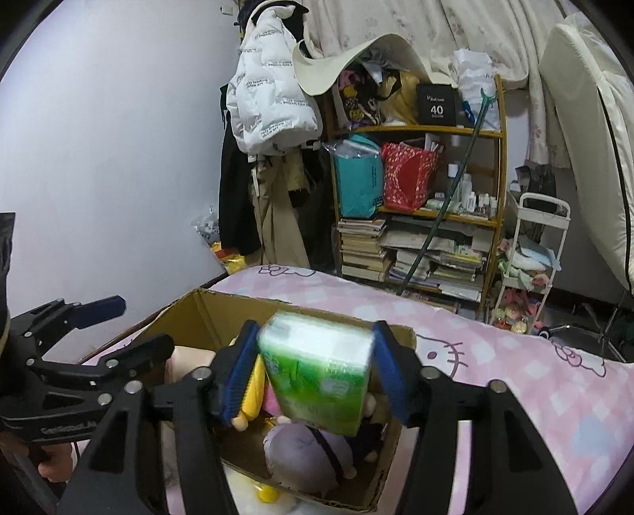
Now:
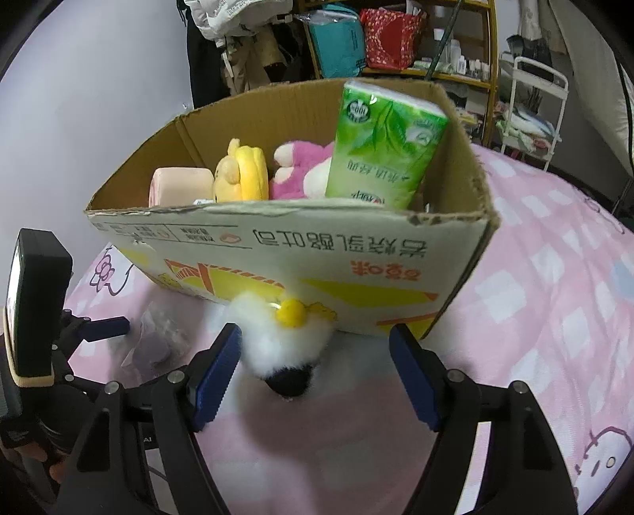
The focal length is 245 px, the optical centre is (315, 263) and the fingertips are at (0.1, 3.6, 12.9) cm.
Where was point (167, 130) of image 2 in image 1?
[186, 299]
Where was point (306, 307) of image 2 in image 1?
[280, 494]
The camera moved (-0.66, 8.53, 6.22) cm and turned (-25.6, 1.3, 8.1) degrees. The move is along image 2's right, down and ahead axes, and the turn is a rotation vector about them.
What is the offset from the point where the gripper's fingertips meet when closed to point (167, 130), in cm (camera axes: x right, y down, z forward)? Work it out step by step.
In image 1: (186, 299)
Lens distortion: too large to triangulate
Depth ≈ 18.5 cm
Right of the camera ≈ -14.8 cm
Down from the camera ≈ -13.3 cm
Offset = (right, down, depth) − fingertips = (-14.8, -13.3, 18.5) − (0.1, 3.6, 12.9) = (-14.9, -16.9, 5.6) cm
Between the fingers? no
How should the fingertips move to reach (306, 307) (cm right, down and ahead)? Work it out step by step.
In image 1: (280, 494)
Lens distortion: too large to triangulate
Depth ≈ 12.3 cm
Right of the camera = (x − centre x) × depth / focal length = (306 − 315) × 12.3 / 245 = -0.5 cm
Down from the camera = (y − centre y) × depth / focal length = (307 − 263) × 12.3 / 245 = 2.2 cm
Offset = (right, down, depth) − fingertips = (-0.5, 2.2, 12.3) − (0.1, 3.6, 12.9) = (-0.6, -1.4, -0.6) cm
Between the fingers? maybe
